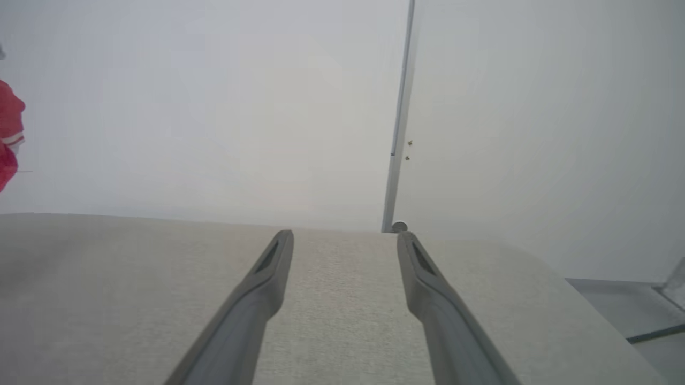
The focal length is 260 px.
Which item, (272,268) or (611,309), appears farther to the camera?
(611,309)

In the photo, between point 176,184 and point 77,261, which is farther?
point 176,184

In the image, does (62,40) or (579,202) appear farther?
(579,202)

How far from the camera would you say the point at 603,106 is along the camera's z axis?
1.906ft

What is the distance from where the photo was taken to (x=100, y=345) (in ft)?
0.749

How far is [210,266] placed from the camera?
1.104ft

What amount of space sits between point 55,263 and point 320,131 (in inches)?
18.32

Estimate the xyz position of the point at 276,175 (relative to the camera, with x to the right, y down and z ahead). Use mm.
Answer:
(-147, -38, 607)

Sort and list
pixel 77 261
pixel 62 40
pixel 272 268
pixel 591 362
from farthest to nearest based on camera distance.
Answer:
pixel 62 40
pixel 77 261
pixel 591 362
pixel 272 268

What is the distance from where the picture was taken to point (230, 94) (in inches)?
21.21

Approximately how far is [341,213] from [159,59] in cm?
49.7

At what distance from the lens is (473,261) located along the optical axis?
0.401 m

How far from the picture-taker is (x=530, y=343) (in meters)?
0.270

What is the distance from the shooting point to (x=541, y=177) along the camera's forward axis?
2.161 ft

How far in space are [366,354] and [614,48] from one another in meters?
0.785

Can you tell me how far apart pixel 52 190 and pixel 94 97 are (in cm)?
28.6

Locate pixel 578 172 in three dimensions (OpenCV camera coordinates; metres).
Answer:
(0.603, -0.048, 0.652)

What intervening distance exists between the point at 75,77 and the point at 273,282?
73.3 cm

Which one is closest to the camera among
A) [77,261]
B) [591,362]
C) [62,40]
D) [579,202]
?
[591,362]

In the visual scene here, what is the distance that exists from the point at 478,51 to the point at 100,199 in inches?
36.75

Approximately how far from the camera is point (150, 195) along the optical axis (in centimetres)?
62.7

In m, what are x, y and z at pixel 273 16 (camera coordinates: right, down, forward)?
(-0.124, -0.325, 0.483)

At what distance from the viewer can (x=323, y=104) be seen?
547 millimetres
